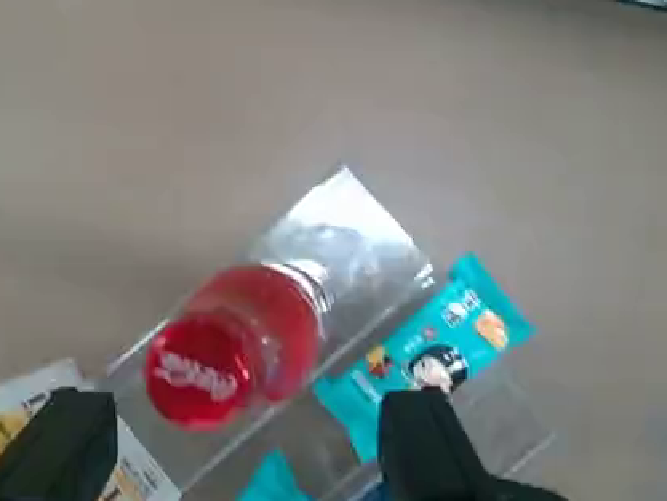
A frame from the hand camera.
So how far is the bottled Coca-Cola @ (229, 351) from point (482, 128) (cm)? Answer in JSON. Answer: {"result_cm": 38.0}
Need depth of the bottled Coca-Cola @ (229, 351) from the camera. Use cm. Answer in JSON. Answer: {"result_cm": 15.0}
I'd like the distance from the camera to point (442, 242). Use cm. Answer in JSON. Answer: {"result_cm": 48.4}
Give me the range from the camera to point (69, 69). Use cm. Answer in JSON. Answer: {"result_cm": 48.9}
Camera-to-point (8, 288) range (cm)? Answer in JSON. Answer: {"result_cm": 49.0}
Judging from the image, how far is point (8, 288) from point (69, 69) (cm)? Answer in JSON. Answer: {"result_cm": 18.7}
Figure out whether point (74, 312) or point (386, 264) is nearer the camera. Answer in JSON. Answer: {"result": "point (386, 264)"}
